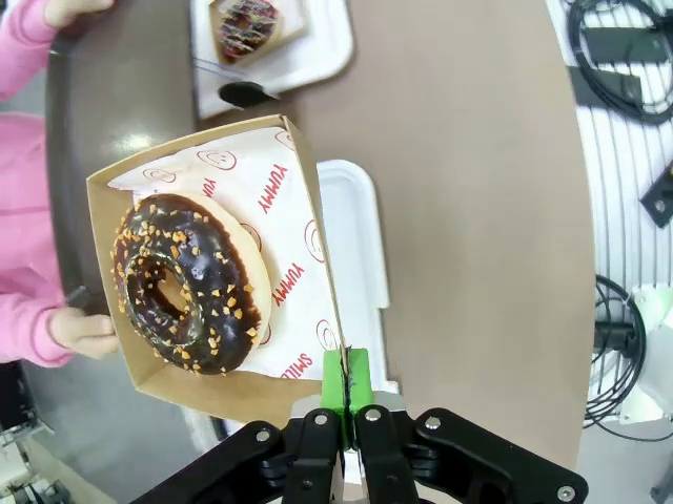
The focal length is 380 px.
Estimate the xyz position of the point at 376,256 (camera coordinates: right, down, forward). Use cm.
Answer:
(4.8, 0.0, 44.0)

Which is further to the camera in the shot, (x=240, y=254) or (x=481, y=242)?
(x=481, y=242)

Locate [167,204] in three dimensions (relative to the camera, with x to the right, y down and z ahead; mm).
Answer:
(-76, -24, 159)

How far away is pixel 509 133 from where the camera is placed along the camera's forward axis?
385mm

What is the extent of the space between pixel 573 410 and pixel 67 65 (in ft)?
2.611

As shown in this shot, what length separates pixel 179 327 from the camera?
0.172 metres

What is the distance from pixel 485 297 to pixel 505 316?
1.35 inches

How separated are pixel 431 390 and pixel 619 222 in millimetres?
381

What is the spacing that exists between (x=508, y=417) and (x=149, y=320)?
1.467 ft

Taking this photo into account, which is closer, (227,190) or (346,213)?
(227,190)

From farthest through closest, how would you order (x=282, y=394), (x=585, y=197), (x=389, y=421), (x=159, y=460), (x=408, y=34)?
(x=159, y=460) → (x=408, y=34) → (x=585, y=197) → (x=282, y=394) → (x=389, y=421)

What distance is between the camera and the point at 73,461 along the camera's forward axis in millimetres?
3046

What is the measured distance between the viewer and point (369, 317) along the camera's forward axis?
1.564ft

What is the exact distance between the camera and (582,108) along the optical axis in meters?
0.454

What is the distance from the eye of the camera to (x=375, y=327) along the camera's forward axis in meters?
0.465

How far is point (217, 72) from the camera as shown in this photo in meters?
0.503

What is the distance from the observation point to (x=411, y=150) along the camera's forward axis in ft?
1.416

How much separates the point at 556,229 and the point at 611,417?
0.392m

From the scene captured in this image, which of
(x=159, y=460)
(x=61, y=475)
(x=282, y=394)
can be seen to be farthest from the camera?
(x=61, y=475)

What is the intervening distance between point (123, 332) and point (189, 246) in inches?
3.85

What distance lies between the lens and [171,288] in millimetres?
180

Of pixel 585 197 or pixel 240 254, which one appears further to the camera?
pixel 585 197

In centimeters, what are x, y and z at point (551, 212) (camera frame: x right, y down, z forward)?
(24.4, -5.0, 38.1)
